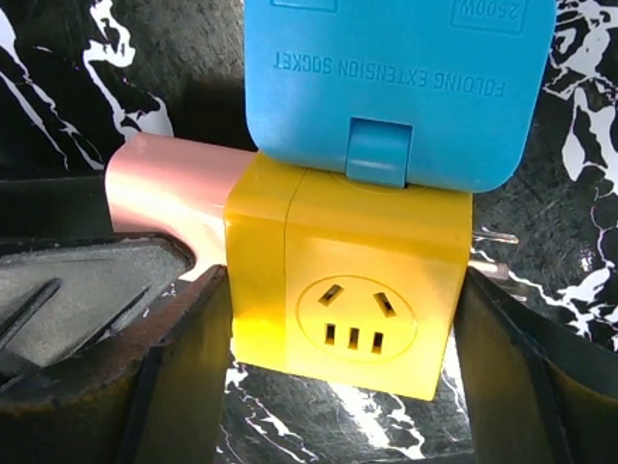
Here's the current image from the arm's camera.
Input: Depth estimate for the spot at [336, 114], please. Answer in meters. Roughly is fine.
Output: It's 0.12 m away.
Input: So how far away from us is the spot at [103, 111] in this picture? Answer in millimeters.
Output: It's about 195 mm away.
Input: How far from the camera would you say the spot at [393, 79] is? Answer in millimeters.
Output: I'd say 114 mm.
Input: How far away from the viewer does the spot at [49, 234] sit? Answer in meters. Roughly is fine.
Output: The spot at [49, 234] sits about 0.20 m away.
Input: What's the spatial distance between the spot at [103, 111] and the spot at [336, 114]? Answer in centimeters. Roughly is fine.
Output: Approximately 11 cm.
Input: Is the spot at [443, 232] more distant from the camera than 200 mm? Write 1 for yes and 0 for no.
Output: 0
